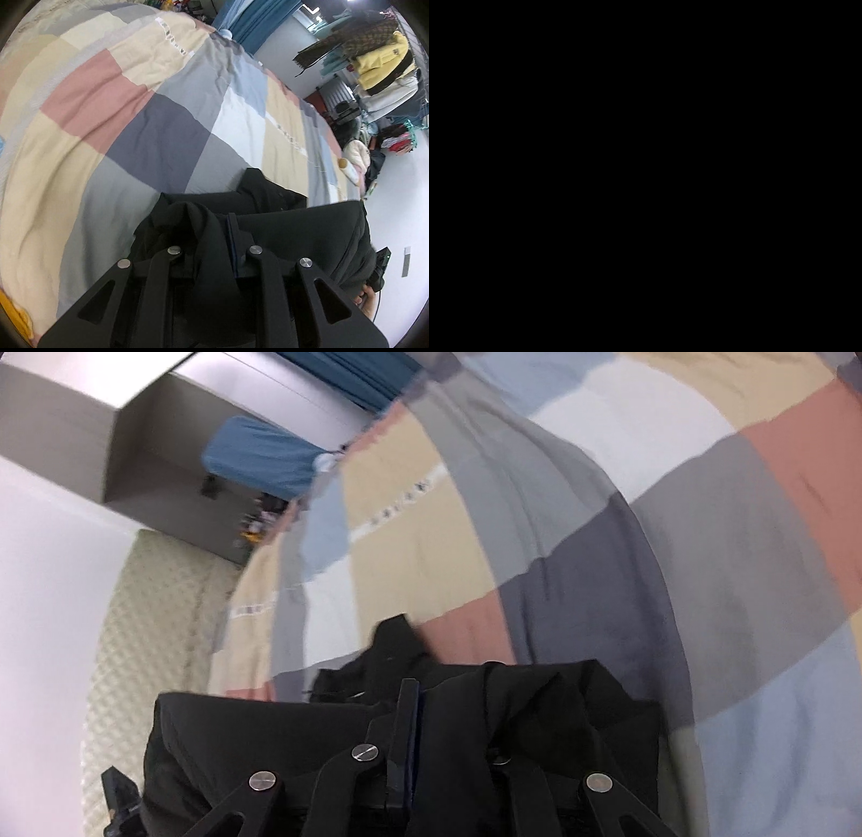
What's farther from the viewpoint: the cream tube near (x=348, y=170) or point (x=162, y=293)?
The cream tube near (x=348, y=170)
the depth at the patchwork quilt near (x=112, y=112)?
24.0 cm
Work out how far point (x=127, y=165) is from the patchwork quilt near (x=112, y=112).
10.6 cm
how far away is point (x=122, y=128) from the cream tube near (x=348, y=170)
104.4 cm
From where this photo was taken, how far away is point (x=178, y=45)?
35.3 cm
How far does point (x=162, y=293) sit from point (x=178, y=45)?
52.2 cm
